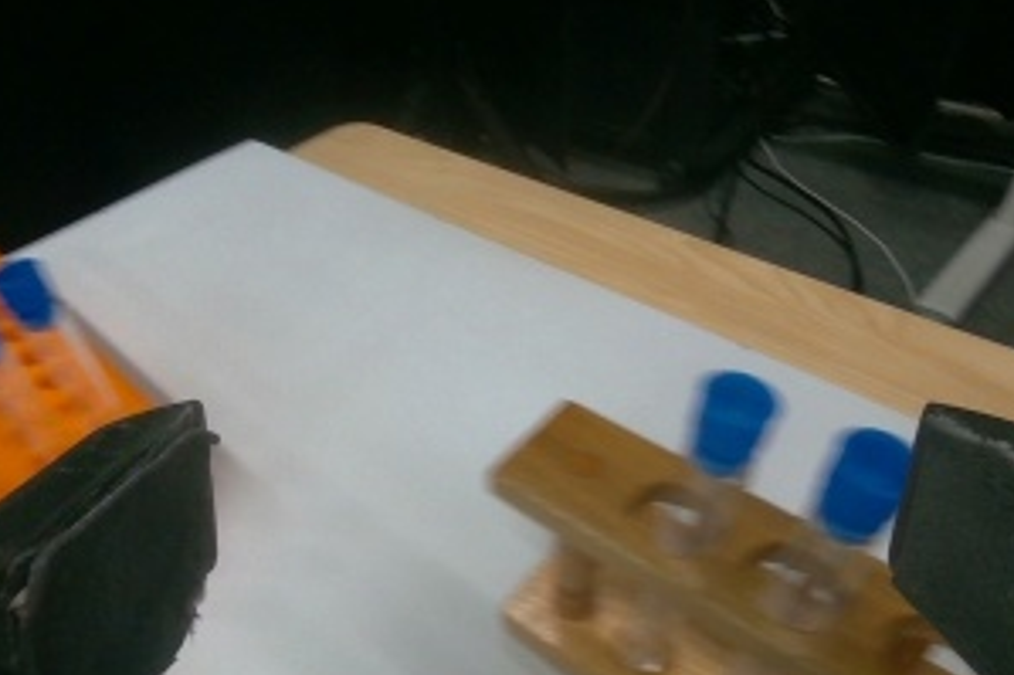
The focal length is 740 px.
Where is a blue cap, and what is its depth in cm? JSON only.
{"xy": [866, 486], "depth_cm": 13.2}
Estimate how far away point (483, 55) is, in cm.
148.2
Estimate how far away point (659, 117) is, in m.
1.51
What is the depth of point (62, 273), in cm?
44.3
